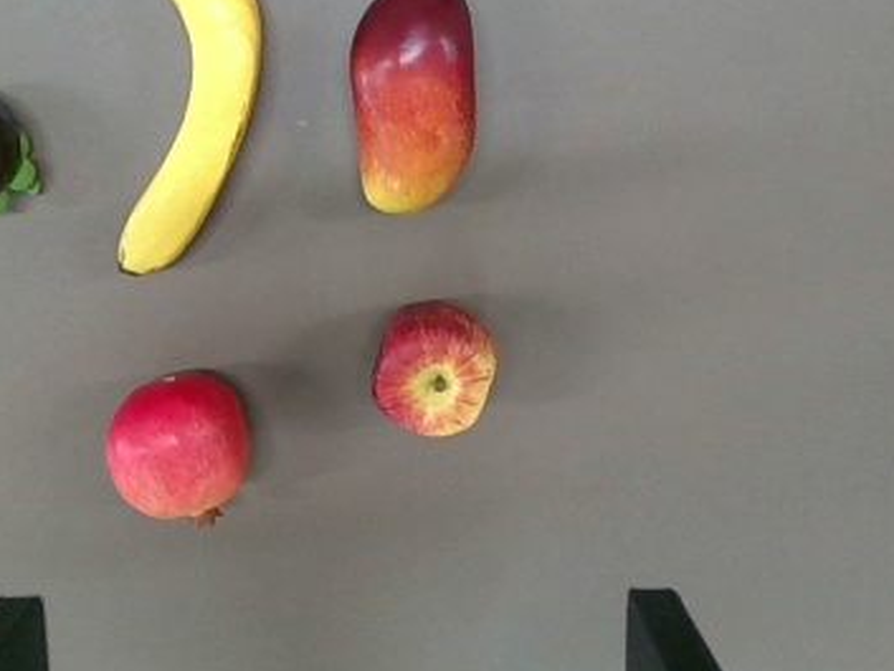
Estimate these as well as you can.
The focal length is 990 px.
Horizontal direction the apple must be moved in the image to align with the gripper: left.
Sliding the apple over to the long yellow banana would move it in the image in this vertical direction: up.
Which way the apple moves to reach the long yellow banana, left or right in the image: left.
